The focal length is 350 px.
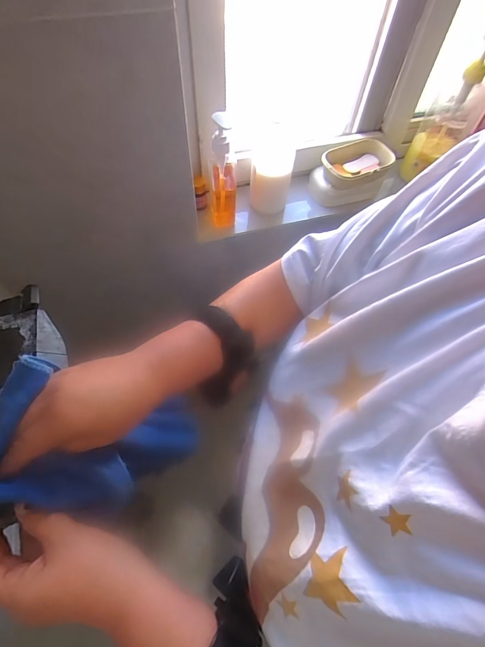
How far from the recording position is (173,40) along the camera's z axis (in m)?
0.403

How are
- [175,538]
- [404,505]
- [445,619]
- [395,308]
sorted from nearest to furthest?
[445,619]
[404,505]
[395,308]
[175,538]

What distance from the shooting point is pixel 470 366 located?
172mm

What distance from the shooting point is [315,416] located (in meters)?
0.257

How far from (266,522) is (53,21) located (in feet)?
1.588

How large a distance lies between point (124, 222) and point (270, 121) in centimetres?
44.6

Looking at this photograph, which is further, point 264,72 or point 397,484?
point 264,72

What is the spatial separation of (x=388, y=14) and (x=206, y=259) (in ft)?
1.640

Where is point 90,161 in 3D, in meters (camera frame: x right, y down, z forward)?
(-0.203, -0.216, 0.468)

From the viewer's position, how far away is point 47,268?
556 mm

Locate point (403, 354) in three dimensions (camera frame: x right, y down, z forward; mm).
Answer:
(96, 19, 209)

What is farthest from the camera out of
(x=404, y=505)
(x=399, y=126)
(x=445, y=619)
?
(x=399, y=126)

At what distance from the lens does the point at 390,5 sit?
1.854 ft

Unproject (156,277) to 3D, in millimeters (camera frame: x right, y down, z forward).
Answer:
(-160, -86, 651)

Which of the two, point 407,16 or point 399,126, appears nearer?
point 407,16

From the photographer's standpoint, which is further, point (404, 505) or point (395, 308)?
point (395, 308)

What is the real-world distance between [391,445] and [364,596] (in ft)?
0.240

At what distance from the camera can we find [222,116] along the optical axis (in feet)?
1.769

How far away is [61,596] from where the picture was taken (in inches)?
9.39

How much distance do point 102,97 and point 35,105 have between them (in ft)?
0.246

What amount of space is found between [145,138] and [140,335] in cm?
35.7

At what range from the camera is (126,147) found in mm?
475

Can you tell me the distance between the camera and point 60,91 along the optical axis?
0.396 meters
